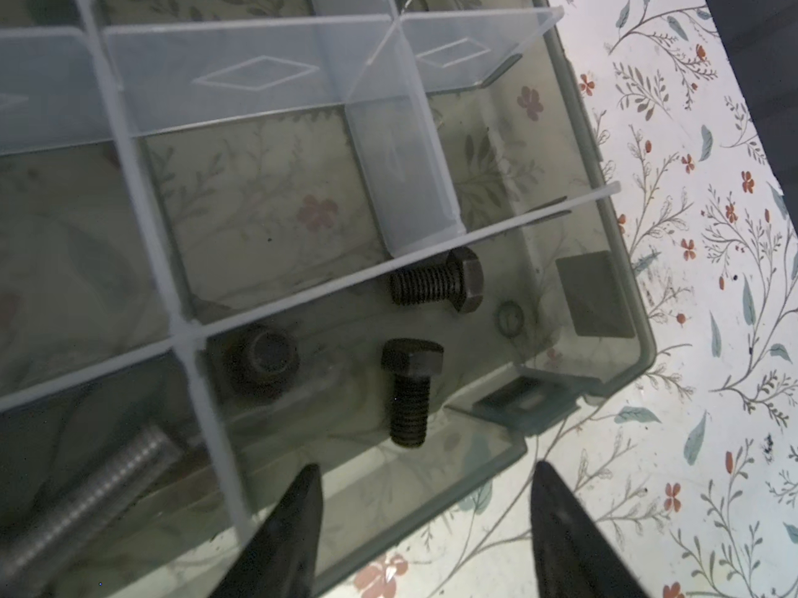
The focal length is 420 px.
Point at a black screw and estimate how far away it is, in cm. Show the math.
Position in the image: (451, 281)
Endpoints: (390, 280), (483, 280)
Apparent span = 483 - 390 = 93 px
Actual span ≈ 3.5 cm
Depth = focal length × actual span / apparent span = 420 × 3.5 / 93 = 15.8 cm
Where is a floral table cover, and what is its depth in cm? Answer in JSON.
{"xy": [724, 469], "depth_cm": 24.5}
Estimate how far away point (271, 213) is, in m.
0.152
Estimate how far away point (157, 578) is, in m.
0.122
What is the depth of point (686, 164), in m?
0.273
